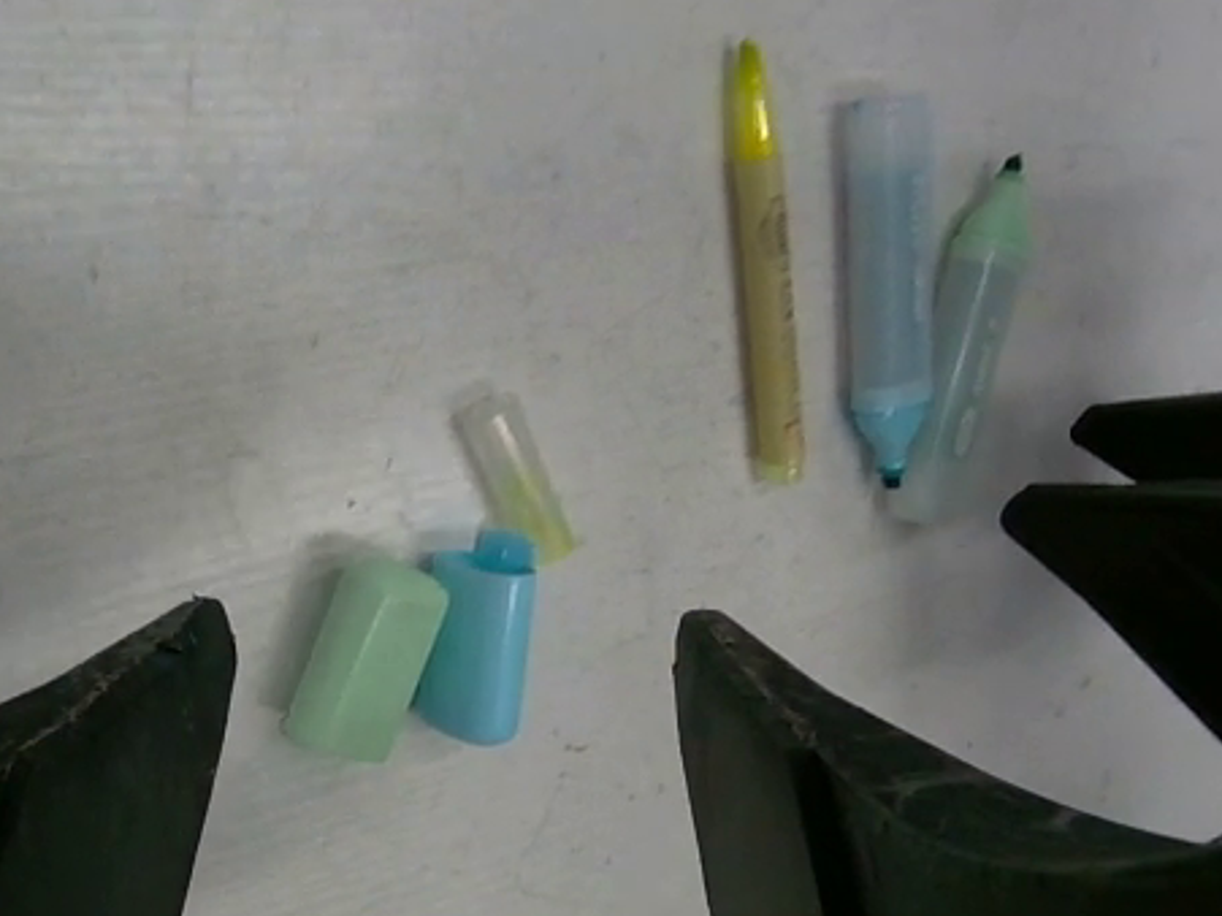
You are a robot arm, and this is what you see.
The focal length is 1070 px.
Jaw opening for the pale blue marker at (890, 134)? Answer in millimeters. About 21mm.
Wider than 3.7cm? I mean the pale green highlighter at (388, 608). No.
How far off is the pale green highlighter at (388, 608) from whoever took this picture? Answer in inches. About 8.4in from the camera.
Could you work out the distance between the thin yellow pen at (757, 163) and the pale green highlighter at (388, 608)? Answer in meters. roughly 0.134m
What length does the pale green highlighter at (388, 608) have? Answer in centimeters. Best guess, 4.1cm.
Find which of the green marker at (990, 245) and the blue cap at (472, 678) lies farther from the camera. The green marker, by depth.
